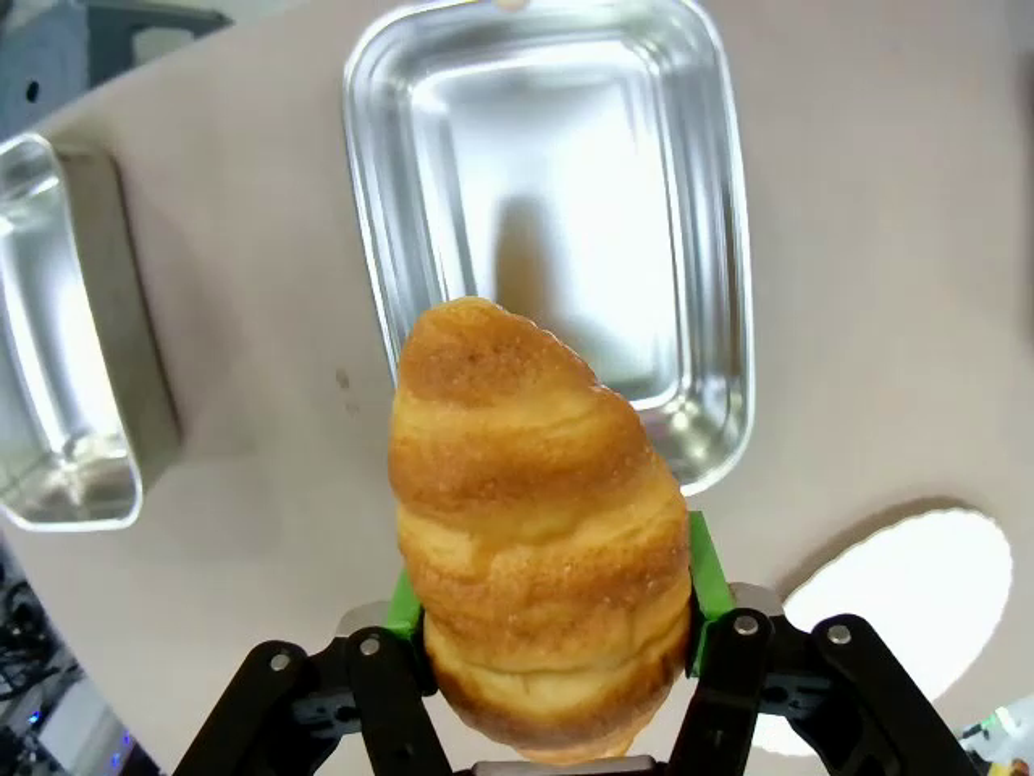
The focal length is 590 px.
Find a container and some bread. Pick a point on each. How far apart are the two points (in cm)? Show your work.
Container: at (543, 149), depth ≈ 22.2 cm
Bread: at (543, 526), depth ≈ 9.5 cm
Difference in the image plane ≈ 12.1 cm
Depth difference = 22.2 - 9.5 = 12.7 cm
Total distance = √(difference in the image plane² + depth difference²) = √(12.1² + 12.7²) = 17.5 cm
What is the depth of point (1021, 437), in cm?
27.2
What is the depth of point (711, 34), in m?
0.158
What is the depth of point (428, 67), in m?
0.200
